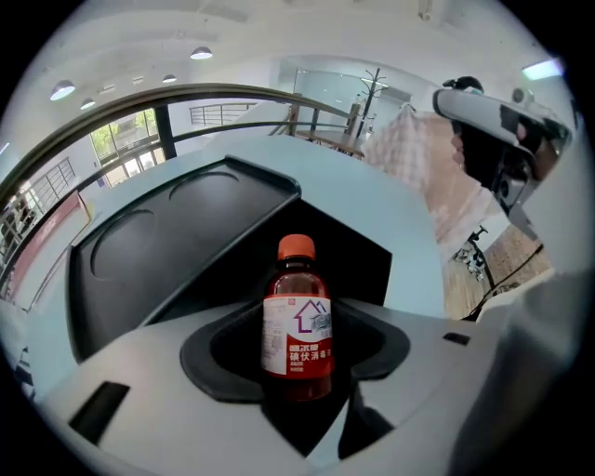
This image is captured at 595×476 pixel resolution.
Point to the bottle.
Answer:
(298, 325)

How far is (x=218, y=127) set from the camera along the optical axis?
0.632 m
